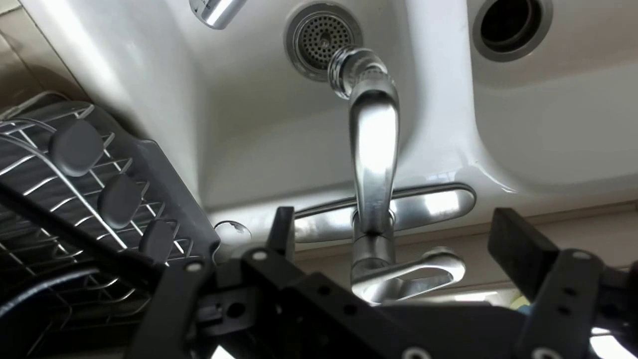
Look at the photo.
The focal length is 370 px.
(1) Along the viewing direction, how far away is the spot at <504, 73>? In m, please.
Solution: 0.606 m
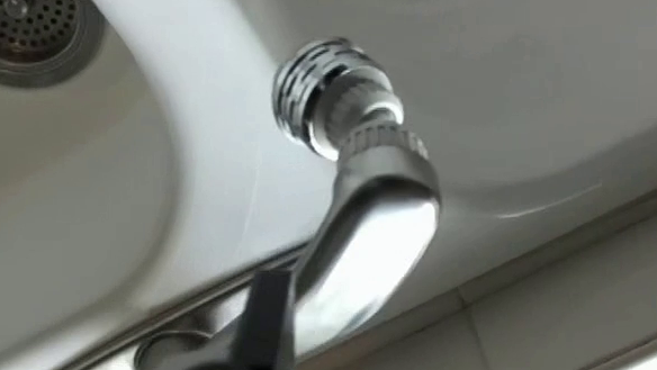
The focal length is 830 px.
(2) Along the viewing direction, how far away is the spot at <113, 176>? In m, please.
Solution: 0.554 m
